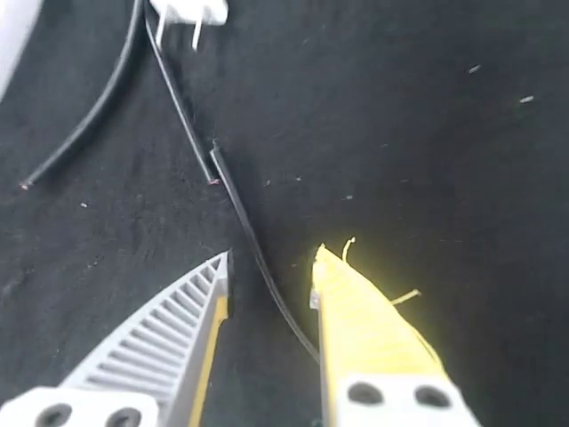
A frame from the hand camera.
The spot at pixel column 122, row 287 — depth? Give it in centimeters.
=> 13.8 cm
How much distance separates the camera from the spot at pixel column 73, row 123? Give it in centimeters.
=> 13.8 cm
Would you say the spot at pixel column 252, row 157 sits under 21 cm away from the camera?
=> yes
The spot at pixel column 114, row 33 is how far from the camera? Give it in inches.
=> 5.5 in
